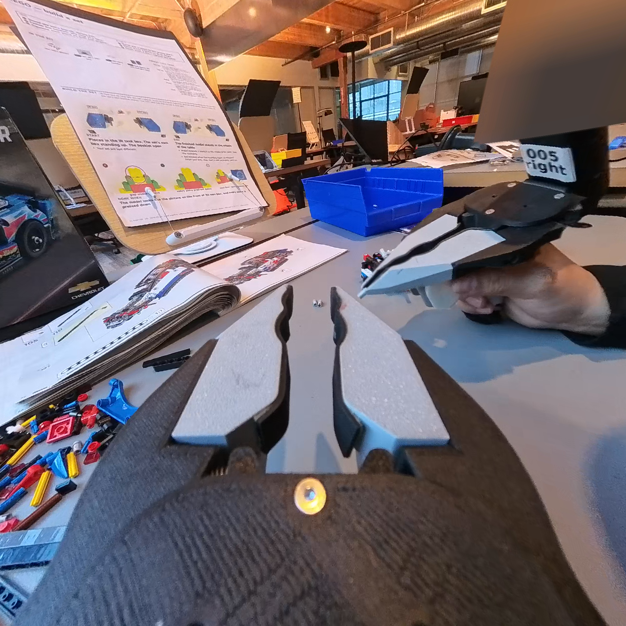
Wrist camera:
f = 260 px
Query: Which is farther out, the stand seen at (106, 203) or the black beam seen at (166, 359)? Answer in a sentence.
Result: Of the stand seen at (106, 203) and the black beam seen at (166, 359), the more remote from the camera is the stand.
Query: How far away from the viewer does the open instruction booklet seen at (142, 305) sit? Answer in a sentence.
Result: The open instruction booklet seen at (142, 305) sits 33.2 cm from the camera.
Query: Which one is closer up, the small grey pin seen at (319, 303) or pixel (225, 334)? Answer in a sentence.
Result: Between the small grey pin seen at (319, 303) and pixel (225, 334), the one more in the foreground is pixel (225, 334).
